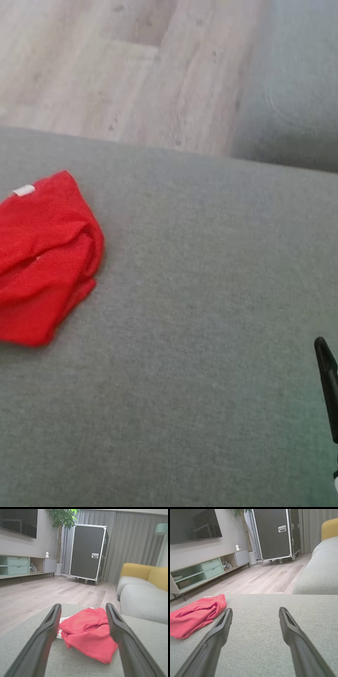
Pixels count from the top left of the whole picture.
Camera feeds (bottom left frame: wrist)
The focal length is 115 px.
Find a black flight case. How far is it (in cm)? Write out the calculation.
Position in the image: (88, 553)
Edges: (84, 579), (91, 524)
Apparent size = √((91 - 84)² + (579 - 524)²) = 55 px
Actual size ≈ 116.7 cm
Depth = focal length · actual size / apparent size = 115 · 116.7 / 55 = 244.0 cm
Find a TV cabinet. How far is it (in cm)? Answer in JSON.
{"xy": [0, 565], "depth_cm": 160.5}
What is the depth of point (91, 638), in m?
0.240
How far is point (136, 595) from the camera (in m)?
0.997
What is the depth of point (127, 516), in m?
3.095
